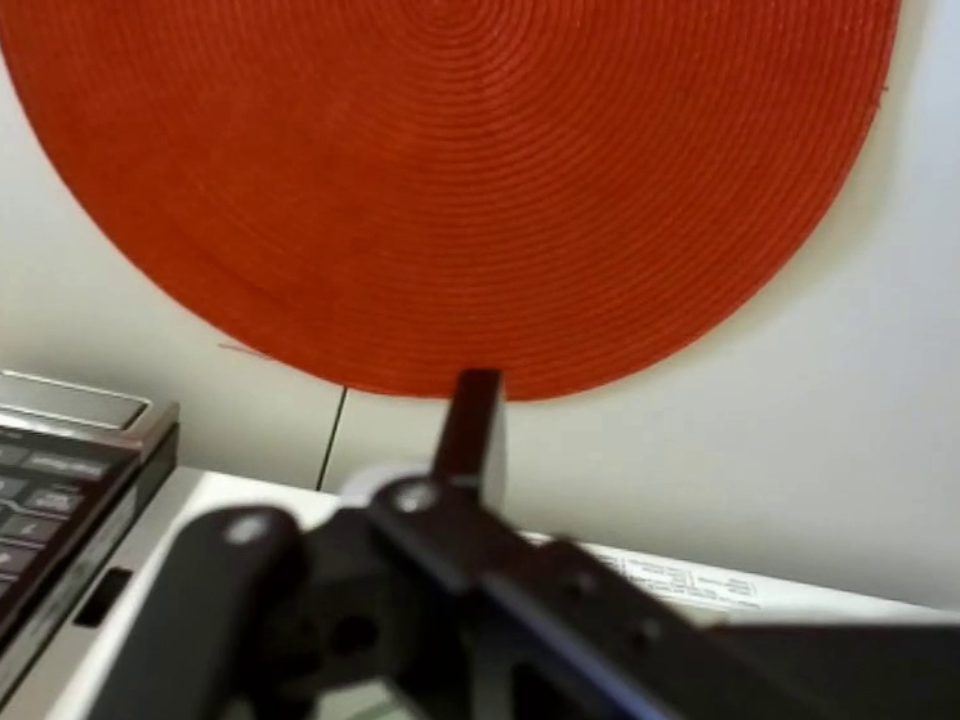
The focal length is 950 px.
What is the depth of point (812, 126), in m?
0.41
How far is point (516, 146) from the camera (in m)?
0.41
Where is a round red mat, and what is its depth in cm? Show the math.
Position in the image: (452, 92)
Endpoints: (27, 117), (874, 117)
Apparent span = 874 − 27 = 847 px
Actual span ≈ 36.2 cm
Depth = focal length × actual span ÷ apparent span = 950 × 36.2 ÷ 847 = 40.6 cm
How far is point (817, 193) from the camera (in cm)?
42.1
